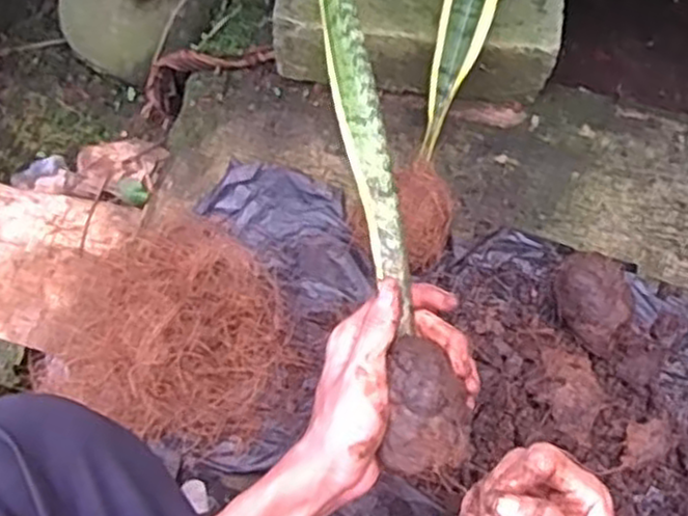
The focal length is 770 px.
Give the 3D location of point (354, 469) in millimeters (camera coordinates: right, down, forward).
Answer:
(7, 116, 412)

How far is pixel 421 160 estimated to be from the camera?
0.663m

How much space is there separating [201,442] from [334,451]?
0.266 m

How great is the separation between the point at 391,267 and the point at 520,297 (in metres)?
0.277

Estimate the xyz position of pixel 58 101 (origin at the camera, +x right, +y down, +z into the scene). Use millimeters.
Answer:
(-312, -170, 886)

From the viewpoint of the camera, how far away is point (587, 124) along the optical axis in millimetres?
747

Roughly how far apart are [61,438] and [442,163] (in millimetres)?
431

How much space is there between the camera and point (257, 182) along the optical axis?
72.5cm

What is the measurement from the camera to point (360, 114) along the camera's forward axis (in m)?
0.458

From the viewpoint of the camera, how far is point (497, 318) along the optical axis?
0.644 m

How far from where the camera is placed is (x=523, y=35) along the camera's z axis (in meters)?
0.704

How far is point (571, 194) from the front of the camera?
28.32 inches

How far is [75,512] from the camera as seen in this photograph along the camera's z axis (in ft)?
1.420

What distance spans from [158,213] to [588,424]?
43.2 centimetres

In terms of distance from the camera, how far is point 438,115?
660 mm

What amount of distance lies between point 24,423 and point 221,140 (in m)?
0.384

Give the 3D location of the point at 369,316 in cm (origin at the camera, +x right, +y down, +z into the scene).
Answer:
(1.5, 3.2, 41.4)
